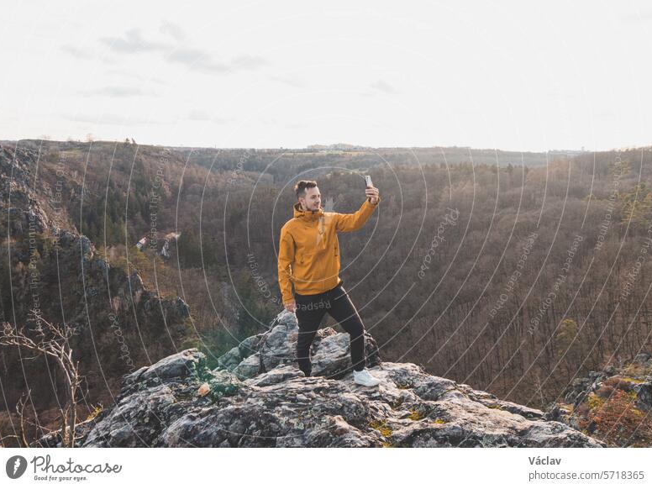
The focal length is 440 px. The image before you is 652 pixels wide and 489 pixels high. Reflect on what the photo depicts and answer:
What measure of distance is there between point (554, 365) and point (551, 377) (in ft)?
5.95

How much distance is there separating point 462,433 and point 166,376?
381 centimetres

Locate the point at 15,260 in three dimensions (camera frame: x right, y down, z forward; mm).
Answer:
(-24939, 1248, 35480)

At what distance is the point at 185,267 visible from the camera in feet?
206

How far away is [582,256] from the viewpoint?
157 feet

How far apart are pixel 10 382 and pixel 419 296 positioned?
4134 centimetres

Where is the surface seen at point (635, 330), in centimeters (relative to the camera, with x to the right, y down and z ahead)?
(2052, 571, 2937)

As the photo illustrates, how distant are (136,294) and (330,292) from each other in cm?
3705

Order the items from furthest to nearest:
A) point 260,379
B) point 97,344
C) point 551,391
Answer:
1. point 97,344
2. point 551,391
3. point 260,379

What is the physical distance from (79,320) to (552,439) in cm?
4239

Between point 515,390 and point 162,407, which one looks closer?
point 162,407

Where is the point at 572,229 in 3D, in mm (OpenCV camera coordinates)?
(29779, -1777, 53498)

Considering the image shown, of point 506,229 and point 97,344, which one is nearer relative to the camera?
point 97,344

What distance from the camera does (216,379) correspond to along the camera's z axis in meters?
5.42

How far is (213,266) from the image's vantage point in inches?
2570

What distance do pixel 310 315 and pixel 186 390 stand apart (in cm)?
180

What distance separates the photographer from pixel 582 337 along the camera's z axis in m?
34.5

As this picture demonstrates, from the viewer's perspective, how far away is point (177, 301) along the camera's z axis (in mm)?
39317

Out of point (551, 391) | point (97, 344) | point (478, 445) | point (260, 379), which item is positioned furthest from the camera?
point (97, 344)

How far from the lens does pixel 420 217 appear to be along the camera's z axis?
6472 cm

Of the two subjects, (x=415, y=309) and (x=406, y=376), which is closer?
(x=406, y=376)

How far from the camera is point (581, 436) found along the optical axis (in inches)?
184

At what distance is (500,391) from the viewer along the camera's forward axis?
112 ft
